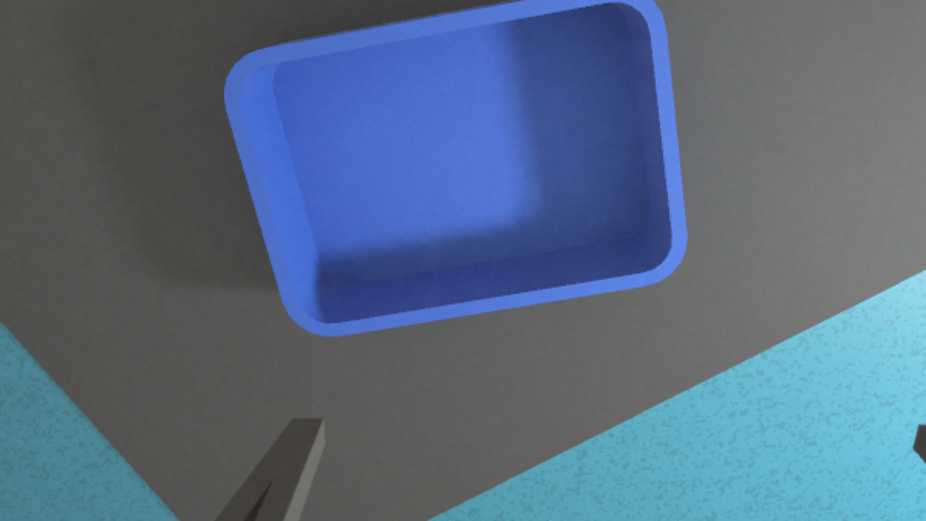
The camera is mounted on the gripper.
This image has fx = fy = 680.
In the end effector's frame, what is the left/right and up/down move toward the spot at pixel (27, 70)? Measure in cm. Positive means right and down. (-23.6, -2.3)
Teleop check: in the wrist view, should I jog up or down to line up with the spot at pixel (82, 500), and how far? Measure in cm. Count down as positive. +22.3
Hey, is the tray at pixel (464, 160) within 50 centimeters of your fingertips right now? Answer yes or no. yes
